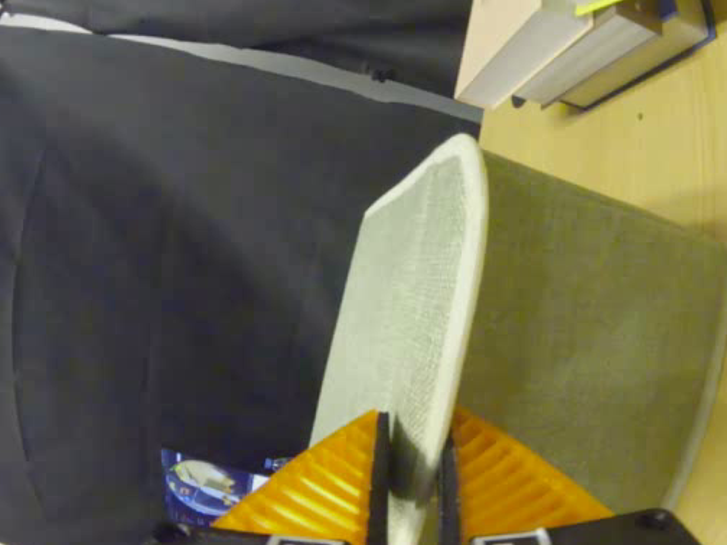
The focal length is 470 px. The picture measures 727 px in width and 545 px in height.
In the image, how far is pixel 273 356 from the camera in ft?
3.442

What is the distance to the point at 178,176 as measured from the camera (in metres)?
0.975

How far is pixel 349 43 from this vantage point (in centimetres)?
83.9

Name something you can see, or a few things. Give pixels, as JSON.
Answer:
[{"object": "storage box lid", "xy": [416, 294]}]

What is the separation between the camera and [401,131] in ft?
3.006

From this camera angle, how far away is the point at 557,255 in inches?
6.28

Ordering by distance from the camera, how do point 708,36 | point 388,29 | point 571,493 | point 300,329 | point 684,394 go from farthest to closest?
point 300,329
point 388,29
point 708,36
point 684,394
point 571,493

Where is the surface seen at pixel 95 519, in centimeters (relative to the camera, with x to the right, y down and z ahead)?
(-82.4, 87.8, 106.9)

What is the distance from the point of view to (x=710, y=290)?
186 mm

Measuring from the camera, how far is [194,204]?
98.5 cm

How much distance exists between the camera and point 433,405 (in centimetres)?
12.3

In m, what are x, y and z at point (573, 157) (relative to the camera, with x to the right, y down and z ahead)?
(0.203, -0.125, 0.415)

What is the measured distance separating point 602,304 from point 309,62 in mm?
970

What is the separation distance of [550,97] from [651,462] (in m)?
0.327

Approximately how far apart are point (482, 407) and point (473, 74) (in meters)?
0.307

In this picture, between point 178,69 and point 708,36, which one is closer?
point 708,36

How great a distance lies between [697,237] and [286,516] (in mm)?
213

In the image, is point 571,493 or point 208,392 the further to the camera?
point 208,392
